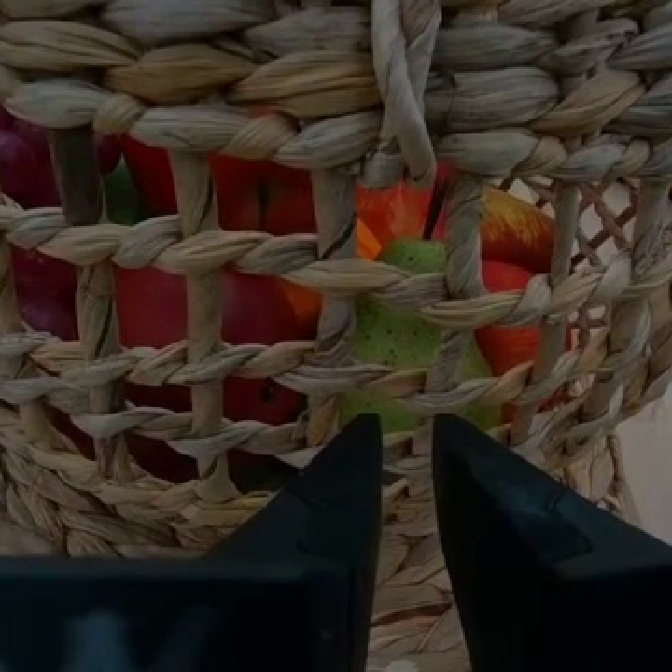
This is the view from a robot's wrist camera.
Q: The weave @ x=206, y=342 on the left side of the tool?
A: yes
Q: How far is the weave @ x=206, y=342 from where the picture was taken (mm)?
A: about 95 millimetres
